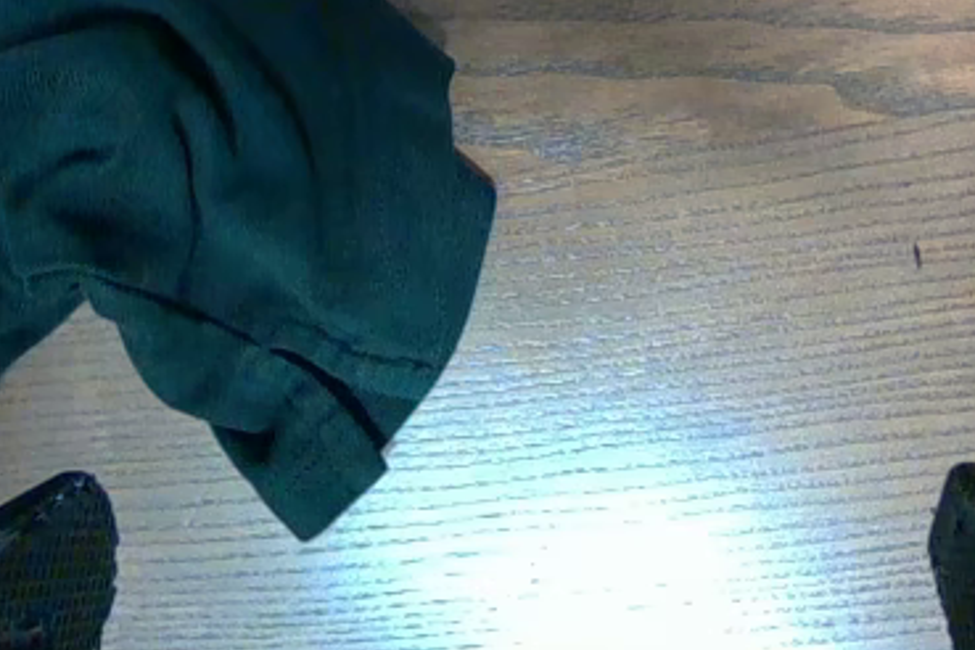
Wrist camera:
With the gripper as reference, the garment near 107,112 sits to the left.
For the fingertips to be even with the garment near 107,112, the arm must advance 0.113m.
